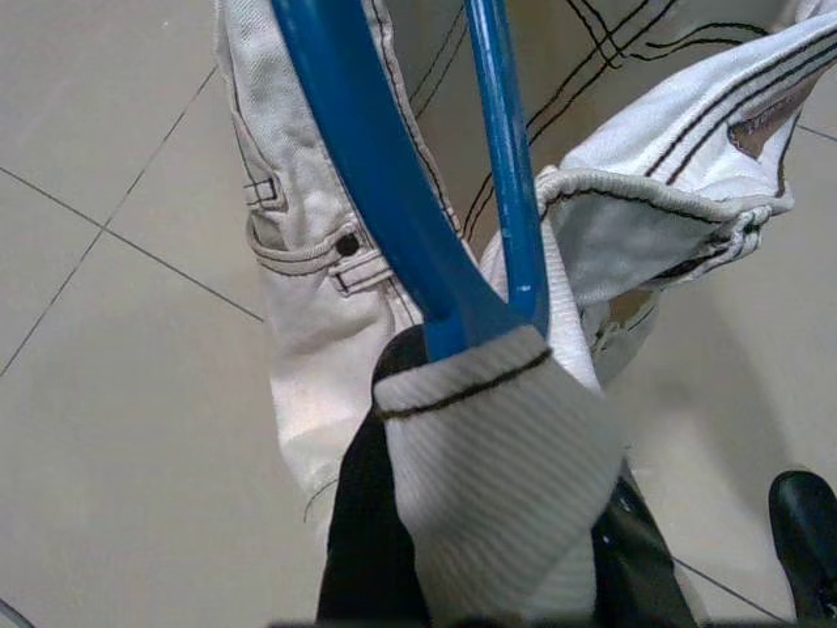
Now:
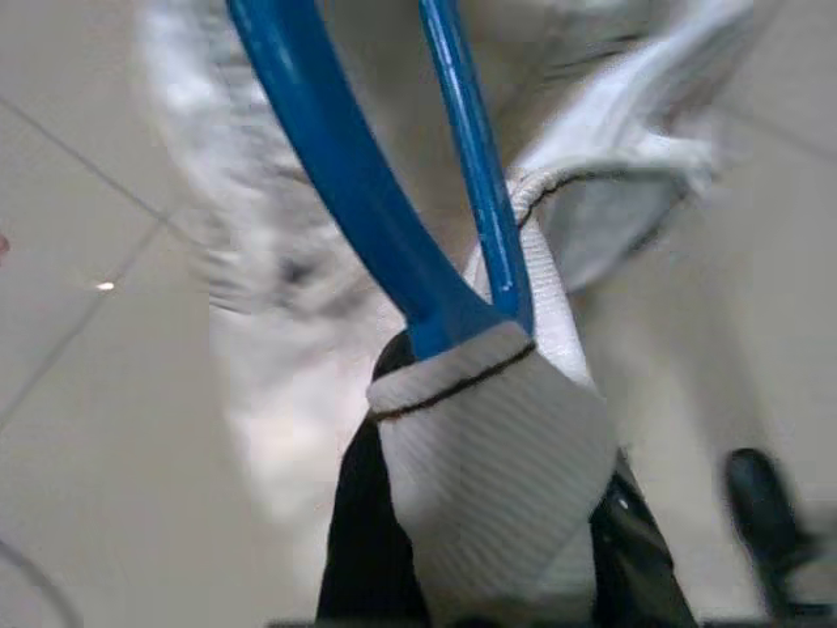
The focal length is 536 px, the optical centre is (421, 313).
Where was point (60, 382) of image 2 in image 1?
[42, 388]
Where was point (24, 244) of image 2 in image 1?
out of view
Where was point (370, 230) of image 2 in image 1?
on the gripper
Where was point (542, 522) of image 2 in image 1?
on the gripper
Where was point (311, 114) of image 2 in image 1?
on the gripper
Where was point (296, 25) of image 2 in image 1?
on the gripper
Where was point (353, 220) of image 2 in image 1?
on the gripper
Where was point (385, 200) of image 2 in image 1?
on the gripper
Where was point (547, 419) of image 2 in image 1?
on the gripper
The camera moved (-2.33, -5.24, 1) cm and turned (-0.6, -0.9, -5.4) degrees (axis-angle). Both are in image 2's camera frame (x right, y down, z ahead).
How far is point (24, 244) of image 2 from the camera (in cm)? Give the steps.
In image 1: out of view, so can't triangulate
Depth: about 86.4 cm
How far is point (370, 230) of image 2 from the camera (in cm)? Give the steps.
In image 1: it moves with the camera, so can't triangulate
Depth: about 6.3 cm
